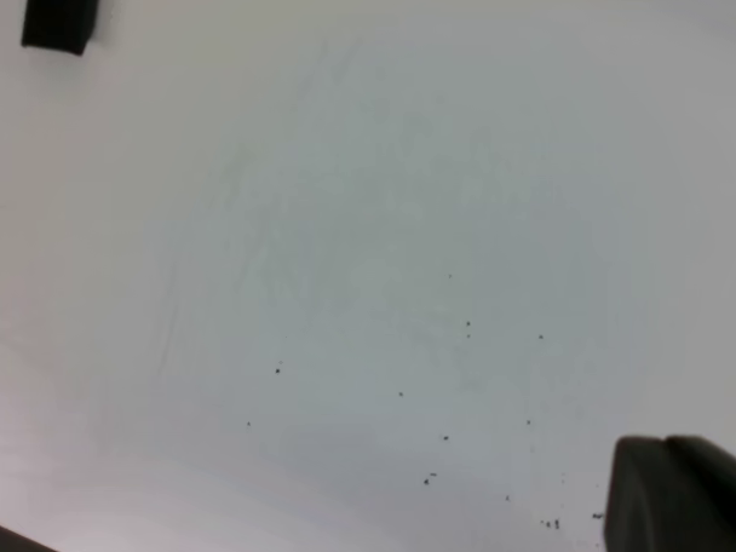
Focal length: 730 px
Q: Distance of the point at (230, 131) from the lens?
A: The depth is 29.7 centimetres.
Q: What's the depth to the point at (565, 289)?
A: 29.6 centimetres from the camera.
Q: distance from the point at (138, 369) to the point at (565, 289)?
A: Around 17.7 centimetres.
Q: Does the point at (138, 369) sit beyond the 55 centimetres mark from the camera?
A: Nope.
